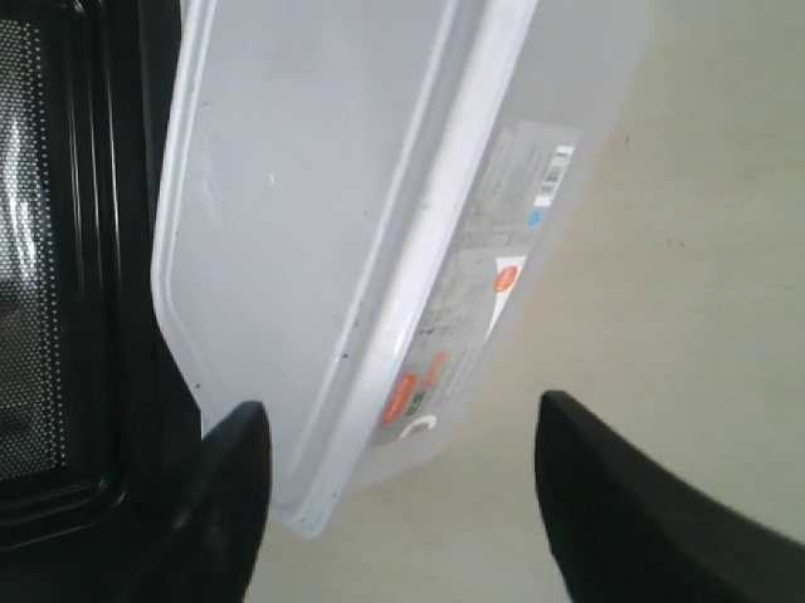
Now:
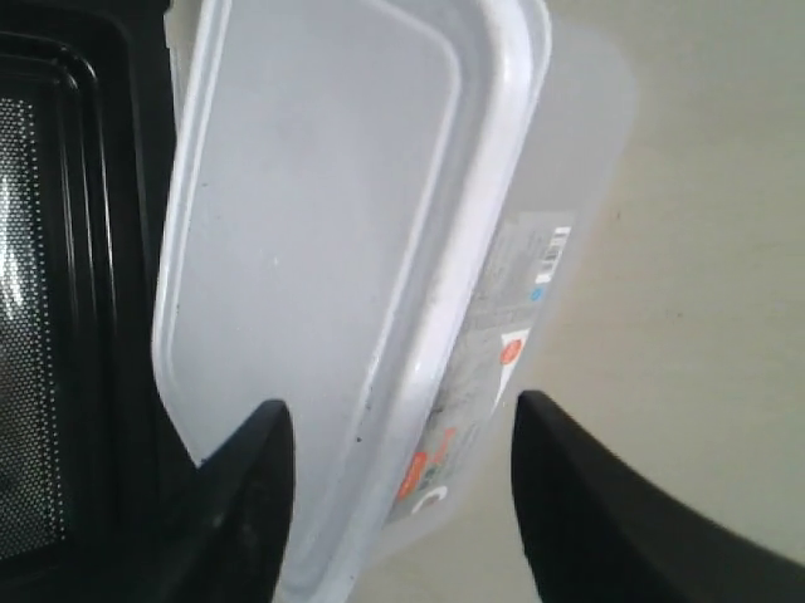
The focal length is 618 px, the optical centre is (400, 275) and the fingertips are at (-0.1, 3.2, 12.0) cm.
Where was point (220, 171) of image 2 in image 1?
[220, 89]
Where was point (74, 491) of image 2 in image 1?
[76, 429]
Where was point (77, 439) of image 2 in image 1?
[80, 380]
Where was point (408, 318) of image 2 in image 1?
[398, 230]
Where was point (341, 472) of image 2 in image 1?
[328, 387]
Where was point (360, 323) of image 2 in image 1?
[351, 238]
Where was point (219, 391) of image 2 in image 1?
[214, 316]
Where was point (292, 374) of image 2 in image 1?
[284, 293]
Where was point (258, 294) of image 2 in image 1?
[254, 213]
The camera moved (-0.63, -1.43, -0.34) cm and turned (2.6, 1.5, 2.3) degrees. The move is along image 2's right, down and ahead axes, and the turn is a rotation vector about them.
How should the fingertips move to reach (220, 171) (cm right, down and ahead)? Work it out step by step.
Match in image 1: (220, 89)
Lens distortion: small
With the camera's turn undone = (220, 89) rotated by (-2.6, -1.5, -2.3) degrees = (198, 125)
Parallax in y = 125 − 171 = -46 px
Pixels from centre = 125 − 275 = -150 px
Depth = (focal length × move down − pixels from centre × move ahead) / parallax = (618 × (-1.43) − (-150) × (-0.34)) / (-46) = (-883.74 − 51) / (-46) = -934.74 / (-46) = 20.3 cm
Right of the camera = (x − centre x) × depth / focal length = (220 − 400) × 20.3 / 618 = -5.9 cm
Down from the camera = (y − centre y) × depth / focal length = (171 − 275) × 20.3 / 618 = -3.4 cm
Offset = (right, down, depth) − fingertips = (-5.9, -3.4, 20.3) − (-0.1, 3.2, 12.0) = (-5.8, -6.6, 8.3) cm
Would closing now pinch that exact spot? no
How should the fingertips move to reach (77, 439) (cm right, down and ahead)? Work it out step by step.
Match in image 1: (80, 380)
Lens distortion: small
With the camera's turn undone = (80, 380) rotated by (-2.6, -1.5, -2.3) degrees = (61, 424)
Parallax in x = 61 − 77 = -16 px
Pixels from centre = 61 − 400 = -339 px
Depth = (focal length × move right − pixels from centre × move ahead) / parallax = (618 × (-0.63) − (-339) × (-0.34)) / (-16) = (-389.34 − 115.26) / (-16) = -504.6 / (-16) = 31.5 cm
Right of the camera ≈ -16.2 cm
Down from the camera ≈ 8.2 cm
Offset = (right, down, depth) − fingertips = (-16.2, 8.2, 31.5) − (-0.1, 3.2, 12.0) = (-16.1, 5.0, 19.5) cm
Would closing now pinch that exact spot? no
